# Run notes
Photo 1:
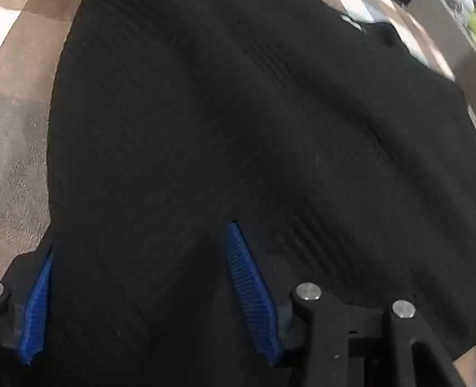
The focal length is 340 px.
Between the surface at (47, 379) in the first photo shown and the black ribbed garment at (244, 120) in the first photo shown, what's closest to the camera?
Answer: surface at (47, 379) in the first photo shown
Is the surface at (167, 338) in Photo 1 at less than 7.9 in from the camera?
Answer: yes
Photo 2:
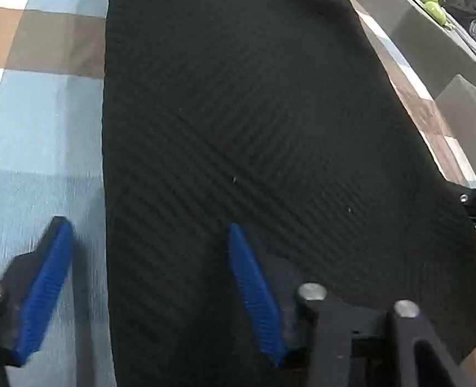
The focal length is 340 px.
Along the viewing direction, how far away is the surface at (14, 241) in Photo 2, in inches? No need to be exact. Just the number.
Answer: 4
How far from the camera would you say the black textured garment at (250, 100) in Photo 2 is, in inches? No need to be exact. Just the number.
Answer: 7
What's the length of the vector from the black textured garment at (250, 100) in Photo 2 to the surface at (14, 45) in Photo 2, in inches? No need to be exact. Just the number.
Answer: 5
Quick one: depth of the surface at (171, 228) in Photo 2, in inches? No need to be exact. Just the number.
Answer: 5
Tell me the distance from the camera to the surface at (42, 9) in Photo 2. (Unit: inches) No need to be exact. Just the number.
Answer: 7
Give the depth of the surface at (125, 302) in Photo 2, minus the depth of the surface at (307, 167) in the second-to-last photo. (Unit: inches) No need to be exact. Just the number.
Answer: -3
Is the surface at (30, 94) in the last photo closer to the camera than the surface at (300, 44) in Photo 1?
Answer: yes
